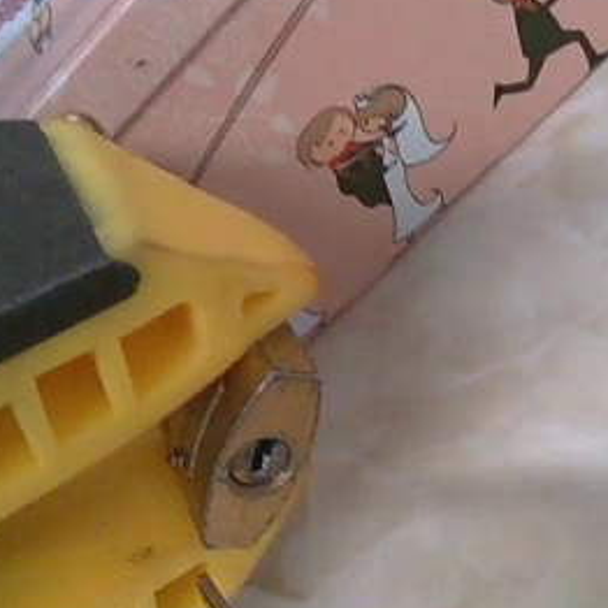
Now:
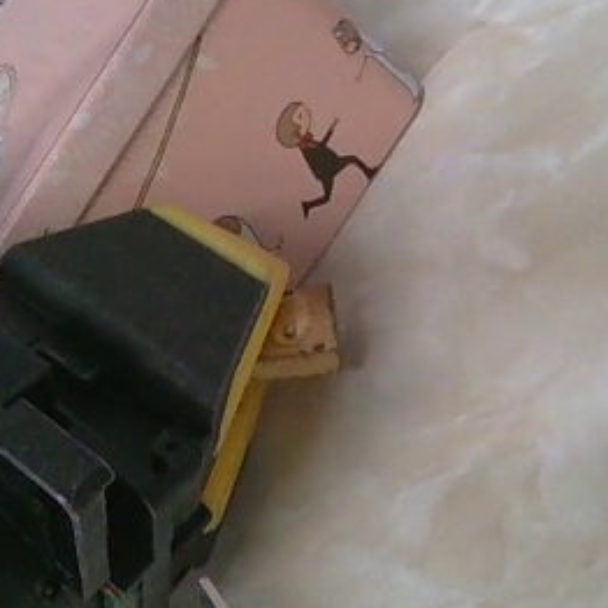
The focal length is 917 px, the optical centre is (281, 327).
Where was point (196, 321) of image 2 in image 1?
moved
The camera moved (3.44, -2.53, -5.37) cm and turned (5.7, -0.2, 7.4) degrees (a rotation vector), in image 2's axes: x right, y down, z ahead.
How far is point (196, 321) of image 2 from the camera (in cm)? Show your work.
Same point in image 1: it moved, so can't triangulate
Depth by eye ≈ 18.6 cm
